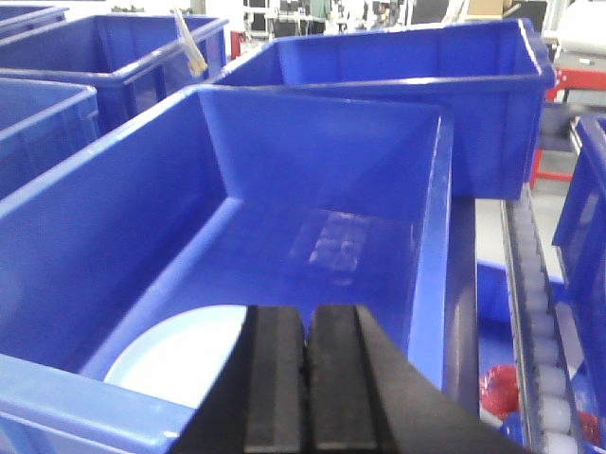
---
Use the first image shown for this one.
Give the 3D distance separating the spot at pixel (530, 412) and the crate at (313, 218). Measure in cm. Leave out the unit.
35.4
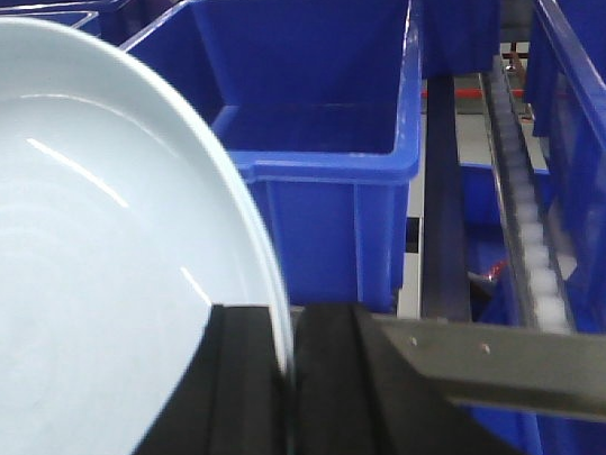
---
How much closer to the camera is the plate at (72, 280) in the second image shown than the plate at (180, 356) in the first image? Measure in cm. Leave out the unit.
25.3
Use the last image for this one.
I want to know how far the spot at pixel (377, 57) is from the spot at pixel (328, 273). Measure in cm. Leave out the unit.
44.1
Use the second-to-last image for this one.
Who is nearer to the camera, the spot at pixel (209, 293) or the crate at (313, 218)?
spot at pixel (209, 293)
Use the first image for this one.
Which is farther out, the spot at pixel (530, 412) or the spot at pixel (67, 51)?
spot at pixel (67, 51)
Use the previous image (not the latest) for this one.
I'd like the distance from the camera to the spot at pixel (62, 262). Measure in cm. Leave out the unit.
43.2
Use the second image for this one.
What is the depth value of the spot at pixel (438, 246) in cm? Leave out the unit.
57.6
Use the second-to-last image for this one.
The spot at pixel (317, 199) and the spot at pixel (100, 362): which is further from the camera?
spot at pixel (317, 199)
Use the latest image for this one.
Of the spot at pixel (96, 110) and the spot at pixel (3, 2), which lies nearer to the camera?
spot at pixel (96, 110)
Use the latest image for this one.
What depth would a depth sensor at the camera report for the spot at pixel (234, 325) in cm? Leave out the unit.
10.7
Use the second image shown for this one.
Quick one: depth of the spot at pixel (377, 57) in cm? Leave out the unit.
81.6
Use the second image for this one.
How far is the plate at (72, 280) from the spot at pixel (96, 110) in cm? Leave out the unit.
4.9
